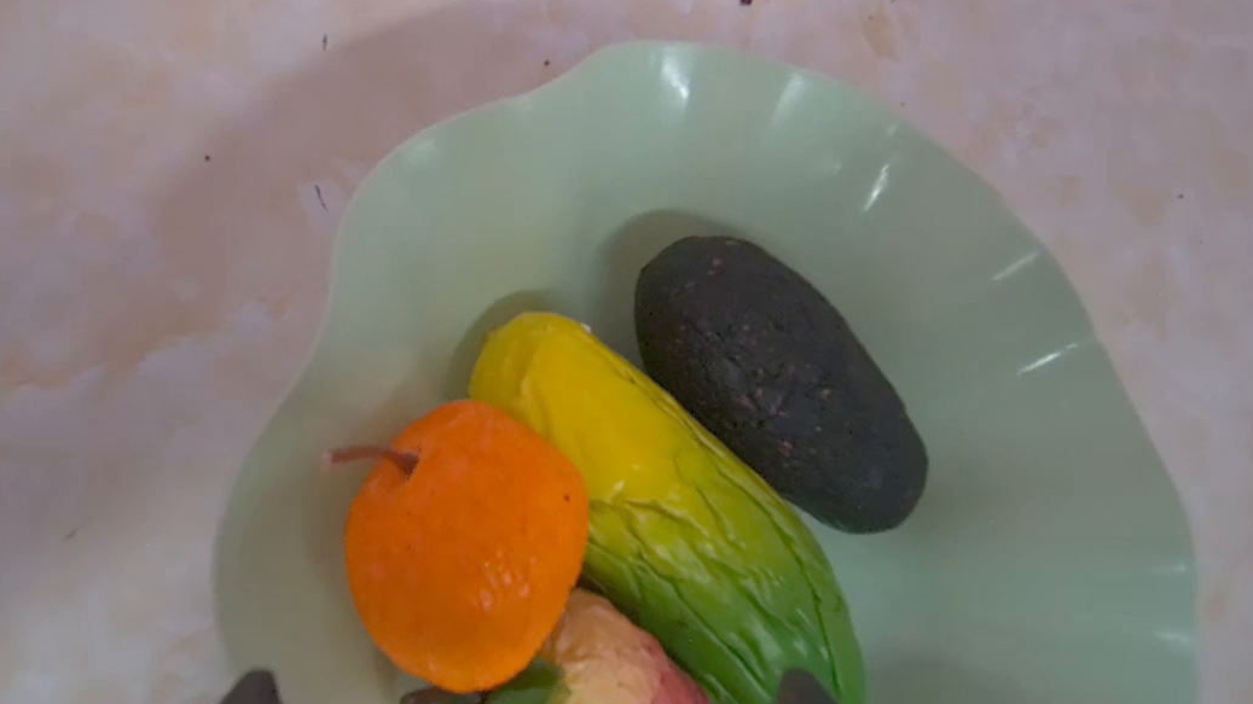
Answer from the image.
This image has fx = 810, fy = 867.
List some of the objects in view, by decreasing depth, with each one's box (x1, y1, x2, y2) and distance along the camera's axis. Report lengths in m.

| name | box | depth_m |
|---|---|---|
| black avocado | [634, 237, 928, 533] | 0.201 |
| orange fruit | [331, 400, 588, 692] | 0.148 |

